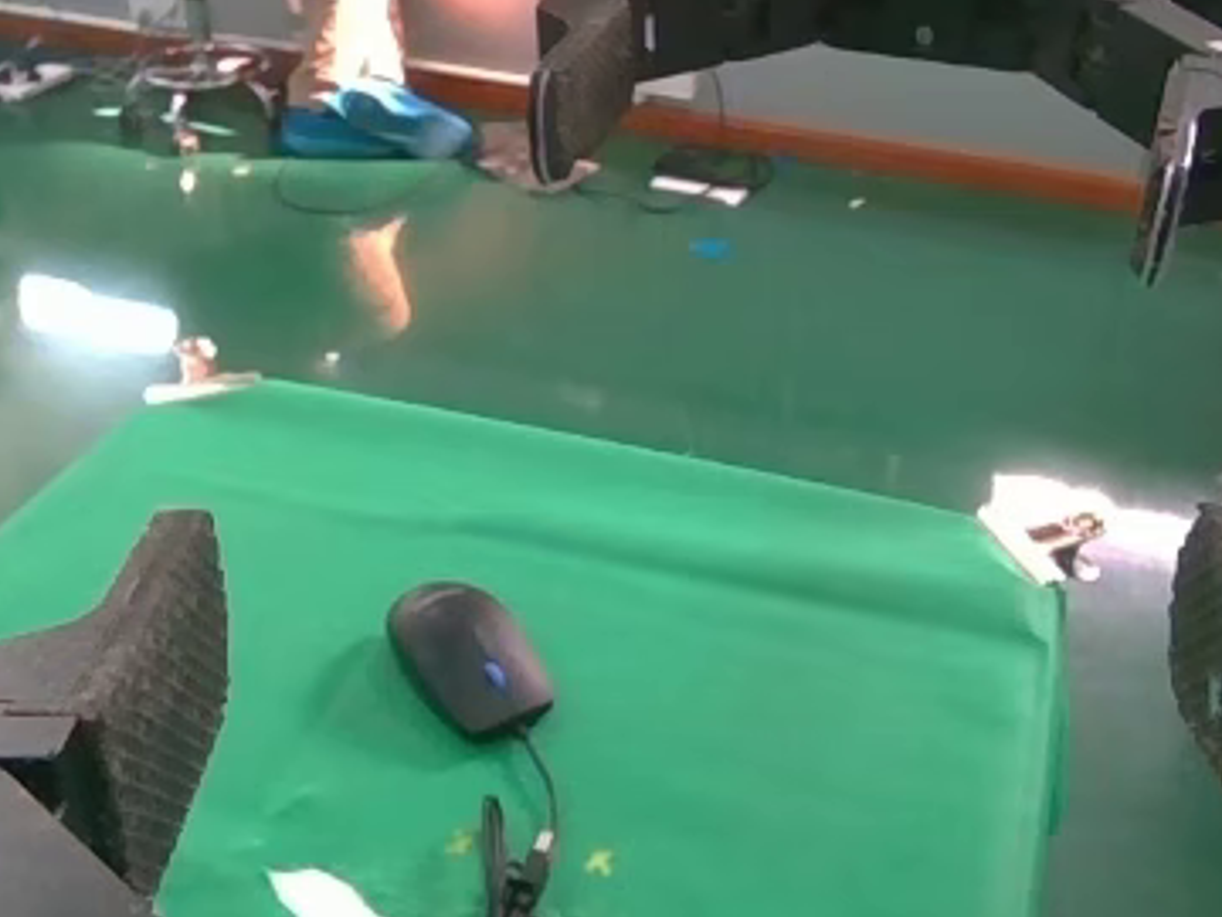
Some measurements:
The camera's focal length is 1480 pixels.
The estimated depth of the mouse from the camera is 726 mm.
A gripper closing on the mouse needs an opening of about 60 mm.
